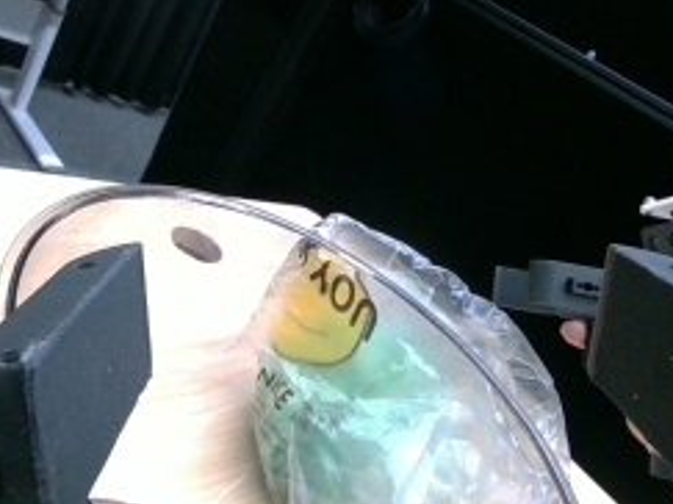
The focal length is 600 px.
**Question:** Looking at this photo, what's the depth of point x=258, y=184, in m? Leave out the unit.
**Answer:** 1.77

**Question:** Camera distance of point x=56, y=173, in m? Leave out the unit.
**Answer:** 1.83

**Question:** Estimate depth: point x=200, y=78. (Unit: m) Leave out the unit.
**Answer:** 1.63

